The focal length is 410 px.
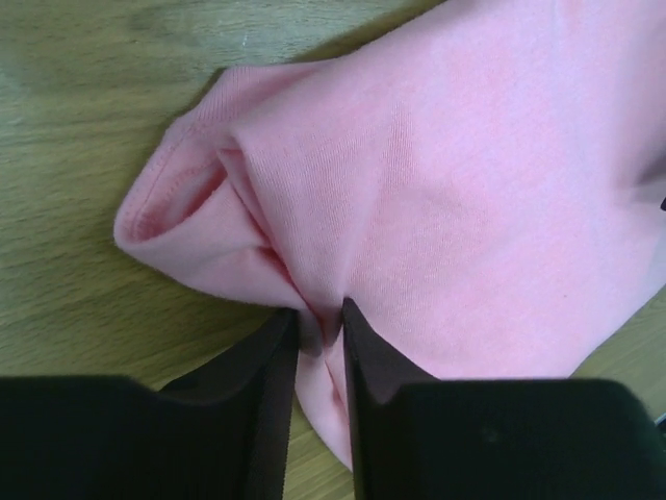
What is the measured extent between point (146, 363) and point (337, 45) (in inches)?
4.64

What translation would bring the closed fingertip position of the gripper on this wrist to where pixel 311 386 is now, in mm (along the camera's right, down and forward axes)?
(-3, 31, 6)

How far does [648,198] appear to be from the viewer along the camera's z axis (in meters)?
0.198

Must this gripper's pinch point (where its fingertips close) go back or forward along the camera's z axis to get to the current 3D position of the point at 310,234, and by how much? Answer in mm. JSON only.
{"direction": "back", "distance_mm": 35}

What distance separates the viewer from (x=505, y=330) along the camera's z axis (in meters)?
0.177

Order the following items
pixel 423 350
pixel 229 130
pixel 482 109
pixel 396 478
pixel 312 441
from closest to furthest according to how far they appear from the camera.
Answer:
1. pixel 396 478
2. pixel 229 130
3. pixel 482 109
4. pixel 423 350
5. pixel 312 441

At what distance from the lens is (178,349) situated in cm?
13.6

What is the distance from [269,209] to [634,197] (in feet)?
0.596

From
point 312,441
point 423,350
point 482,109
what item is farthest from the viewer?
point 312,441

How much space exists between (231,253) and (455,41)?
0.088 metres

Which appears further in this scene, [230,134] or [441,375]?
[441,375]

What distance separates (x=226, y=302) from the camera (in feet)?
0.453

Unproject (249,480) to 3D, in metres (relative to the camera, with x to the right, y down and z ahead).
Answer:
(-0.014, 0.037, 0.067)

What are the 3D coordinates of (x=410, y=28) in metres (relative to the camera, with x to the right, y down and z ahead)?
(0.021, -0.063, 0.113)

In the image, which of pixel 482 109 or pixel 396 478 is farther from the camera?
pixel 482 109

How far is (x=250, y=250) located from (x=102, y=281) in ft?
0.142

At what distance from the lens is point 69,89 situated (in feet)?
0.318

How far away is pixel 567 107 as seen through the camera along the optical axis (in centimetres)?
15.3

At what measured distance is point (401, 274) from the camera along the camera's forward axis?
0.141 meters

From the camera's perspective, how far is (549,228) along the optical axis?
0.557 feet

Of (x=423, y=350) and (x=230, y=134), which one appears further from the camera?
(x=423, y=350)

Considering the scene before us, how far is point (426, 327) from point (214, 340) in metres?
0.079

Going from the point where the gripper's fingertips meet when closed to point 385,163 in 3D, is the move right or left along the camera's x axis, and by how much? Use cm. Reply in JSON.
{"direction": "right", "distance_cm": 2.1}

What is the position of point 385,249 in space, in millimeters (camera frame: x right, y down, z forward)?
(16, -2, 135)

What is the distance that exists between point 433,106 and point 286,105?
45mm

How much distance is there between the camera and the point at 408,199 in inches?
5.09

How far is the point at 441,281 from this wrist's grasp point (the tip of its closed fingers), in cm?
4.7
